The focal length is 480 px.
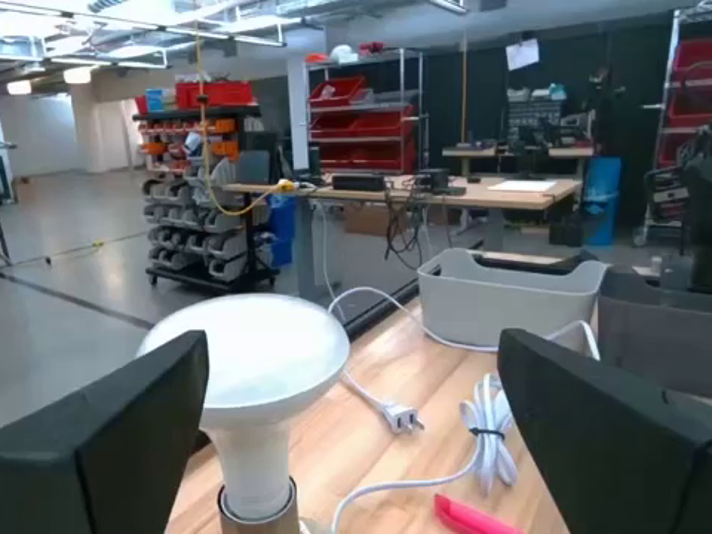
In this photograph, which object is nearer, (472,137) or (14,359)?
(14,359)

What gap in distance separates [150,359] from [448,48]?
208.87 inches

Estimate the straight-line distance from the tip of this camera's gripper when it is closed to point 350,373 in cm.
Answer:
41.6

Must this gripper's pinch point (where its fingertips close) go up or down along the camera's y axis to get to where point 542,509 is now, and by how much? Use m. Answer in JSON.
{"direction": "down", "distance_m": 0.143}

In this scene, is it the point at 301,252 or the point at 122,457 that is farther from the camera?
the point at 301,252

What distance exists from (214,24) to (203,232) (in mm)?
3109

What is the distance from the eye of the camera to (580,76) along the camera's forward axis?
14.150 feet

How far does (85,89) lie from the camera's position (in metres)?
4.921

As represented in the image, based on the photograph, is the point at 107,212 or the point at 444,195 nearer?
the point at 444,195

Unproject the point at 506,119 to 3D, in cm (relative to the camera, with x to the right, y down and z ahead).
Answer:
(138.2, -136.7, 458.0)

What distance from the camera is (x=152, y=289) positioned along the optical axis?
3.393 m

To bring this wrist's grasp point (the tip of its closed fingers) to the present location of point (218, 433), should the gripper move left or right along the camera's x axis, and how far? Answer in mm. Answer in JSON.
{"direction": "left", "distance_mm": 57}

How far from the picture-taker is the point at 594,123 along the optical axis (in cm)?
424.2

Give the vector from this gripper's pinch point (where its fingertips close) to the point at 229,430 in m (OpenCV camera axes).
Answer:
(-0.051, 0.044, 0.075)

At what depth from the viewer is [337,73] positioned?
17.464ft

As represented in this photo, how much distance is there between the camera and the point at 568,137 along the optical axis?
167.03 inches

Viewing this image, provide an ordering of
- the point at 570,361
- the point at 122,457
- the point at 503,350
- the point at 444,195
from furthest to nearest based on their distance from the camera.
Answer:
the point at 444,195
the point at 503,350
the point at 570,361
the point at 122,457

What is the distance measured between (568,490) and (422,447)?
1.069 feet

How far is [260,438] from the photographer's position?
195 mm

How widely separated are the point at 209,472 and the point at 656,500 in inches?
14.11

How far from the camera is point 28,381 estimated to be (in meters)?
2.139

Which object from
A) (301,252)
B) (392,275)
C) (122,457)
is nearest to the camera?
(122,457)

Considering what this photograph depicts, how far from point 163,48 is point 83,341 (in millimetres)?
3766

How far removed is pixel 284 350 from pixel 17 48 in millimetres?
5875

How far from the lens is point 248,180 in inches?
110.58

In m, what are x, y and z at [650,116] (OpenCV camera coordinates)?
(2.350, -1.207, 4.044)

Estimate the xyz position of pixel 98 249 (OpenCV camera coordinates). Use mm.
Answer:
(-2493, -165, 4440)
